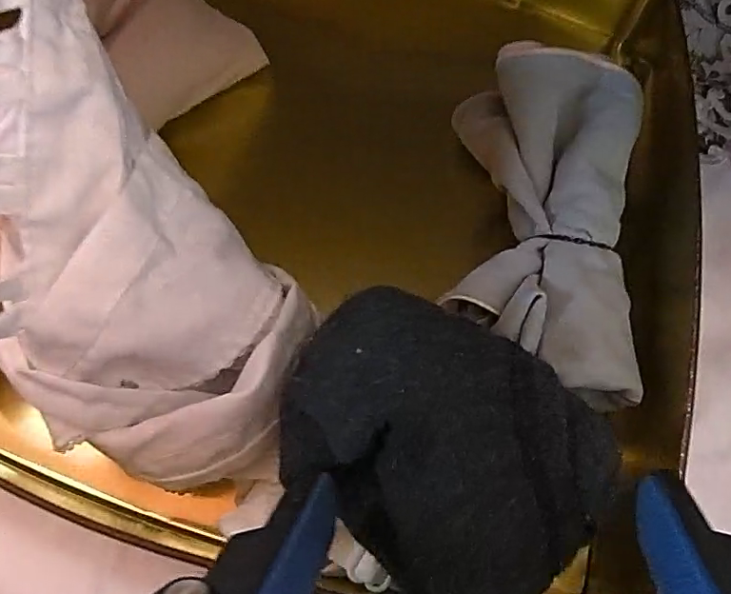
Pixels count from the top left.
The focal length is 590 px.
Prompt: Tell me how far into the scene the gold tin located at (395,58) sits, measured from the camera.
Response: ~266 millimeters

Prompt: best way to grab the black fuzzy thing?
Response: close the jaws gently around its sides

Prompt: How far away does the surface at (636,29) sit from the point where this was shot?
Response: ~263 millimeters

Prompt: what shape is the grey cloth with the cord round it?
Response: pinched in the middle, like a bow

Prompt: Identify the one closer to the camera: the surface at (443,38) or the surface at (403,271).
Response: The surface at (403,271)

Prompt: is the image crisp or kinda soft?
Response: It's a bit soft and grainy, though the main items are still easy to make out.

